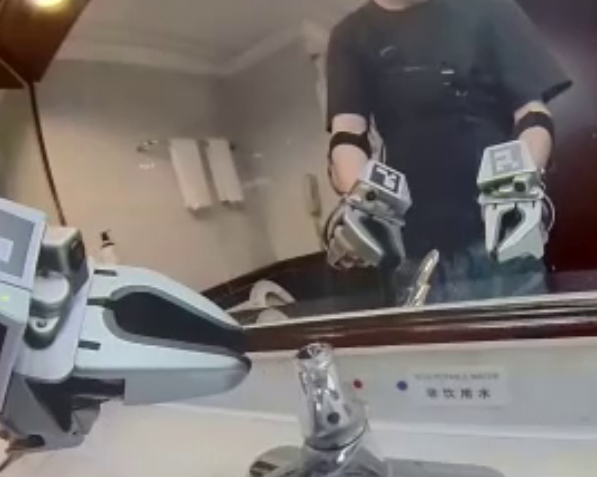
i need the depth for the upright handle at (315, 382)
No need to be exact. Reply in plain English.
Along the camera's viewing axis, the upright handle at (315, 382) is 226 millimeters out.
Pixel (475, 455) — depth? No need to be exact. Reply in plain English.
The depth of pixel (475, 455) is 227 millimeters.
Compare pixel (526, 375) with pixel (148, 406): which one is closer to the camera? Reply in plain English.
Depth-wise, of pixel (526, 375) and pixel (148, 406), the nearer is pixel (526, 375).
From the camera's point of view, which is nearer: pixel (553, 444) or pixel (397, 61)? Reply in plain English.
The nearer to the camera, of pixel (553, 444) and pixel (397, 61), is pixel (553, 444).
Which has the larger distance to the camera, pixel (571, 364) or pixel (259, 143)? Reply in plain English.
In terms of distance to the camera, between pixel (571, 364) and pixel (259, 143) the larger belongs to pixel (259, 143).
